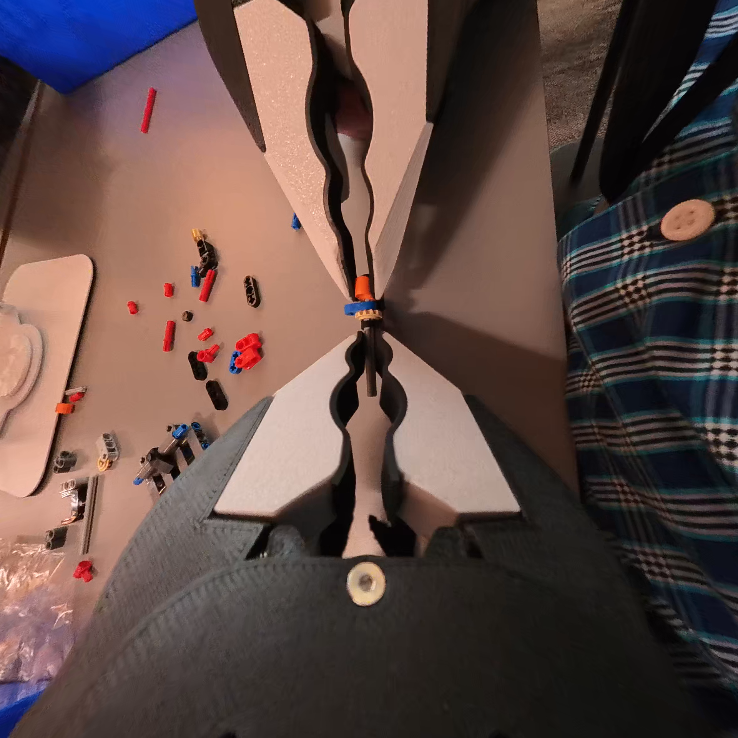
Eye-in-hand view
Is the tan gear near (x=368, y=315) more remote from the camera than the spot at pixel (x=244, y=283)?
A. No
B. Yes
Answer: A. No
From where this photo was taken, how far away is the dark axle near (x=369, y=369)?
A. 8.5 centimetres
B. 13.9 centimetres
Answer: B. 13.9 centimetres
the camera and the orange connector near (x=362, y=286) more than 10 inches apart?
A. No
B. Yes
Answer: A. No
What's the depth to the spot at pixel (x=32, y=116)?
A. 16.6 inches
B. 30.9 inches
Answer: A. 16.6 inches
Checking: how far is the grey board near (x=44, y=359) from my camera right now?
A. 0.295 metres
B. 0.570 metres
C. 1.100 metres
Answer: A. 0.295 metres
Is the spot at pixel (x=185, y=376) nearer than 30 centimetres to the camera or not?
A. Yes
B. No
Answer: A. Yes
